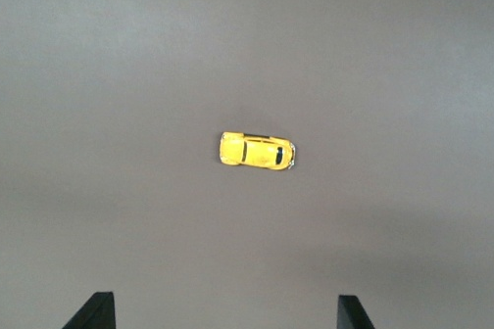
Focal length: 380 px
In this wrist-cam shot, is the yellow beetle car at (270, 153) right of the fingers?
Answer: yes
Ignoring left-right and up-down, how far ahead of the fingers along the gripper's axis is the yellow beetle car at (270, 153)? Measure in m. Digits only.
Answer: 0.379
